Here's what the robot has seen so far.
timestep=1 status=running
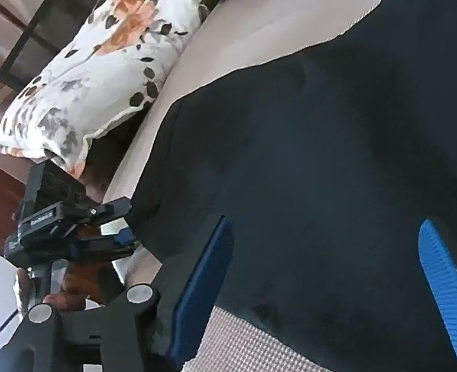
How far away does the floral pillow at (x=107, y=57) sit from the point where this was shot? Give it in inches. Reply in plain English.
That's 27.3 inches.
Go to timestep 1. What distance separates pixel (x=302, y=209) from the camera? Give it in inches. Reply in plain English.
It's about 8.1 inches away.
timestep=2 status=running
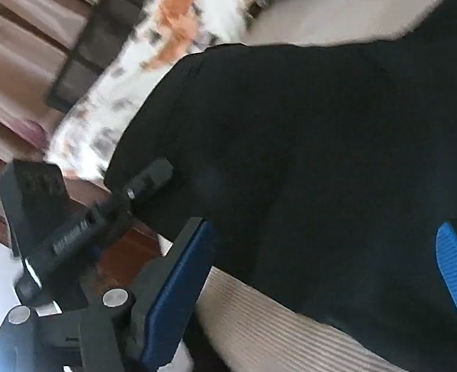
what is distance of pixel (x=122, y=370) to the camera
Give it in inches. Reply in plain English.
2.4 inches, roughly.
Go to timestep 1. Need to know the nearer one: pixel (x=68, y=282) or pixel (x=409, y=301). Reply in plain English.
Pixel (x=409, y=301) is closer.
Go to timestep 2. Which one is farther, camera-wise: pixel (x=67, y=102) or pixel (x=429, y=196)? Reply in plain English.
That would be pixel (x=67, y=102).
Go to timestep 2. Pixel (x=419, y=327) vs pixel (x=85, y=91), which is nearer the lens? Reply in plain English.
The nearer one is pixel (x=419, y=327).
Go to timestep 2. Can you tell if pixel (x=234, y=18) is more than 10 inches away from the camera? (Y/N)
Y
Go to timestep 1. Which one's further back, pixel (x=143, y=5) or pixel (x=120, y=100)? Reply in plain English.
Pixel (x=143, y=5) is farther.
